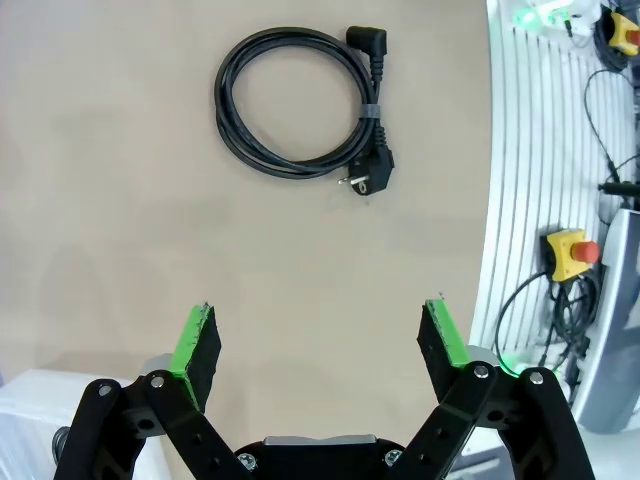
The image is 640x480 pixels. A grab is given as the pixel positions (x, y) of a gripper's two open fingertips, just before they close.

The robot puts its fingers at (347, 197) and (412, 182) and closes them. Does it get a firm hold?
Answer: No

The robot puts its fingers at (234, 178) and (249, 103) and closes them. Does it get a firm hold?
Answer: No

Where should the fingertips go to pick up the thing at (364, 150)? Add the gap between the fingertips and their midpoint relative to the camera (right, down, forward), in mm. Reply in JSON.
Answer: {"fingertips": [[341, 97], [389, 105]], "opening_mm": 49, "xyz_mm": [45, -139, 329]}

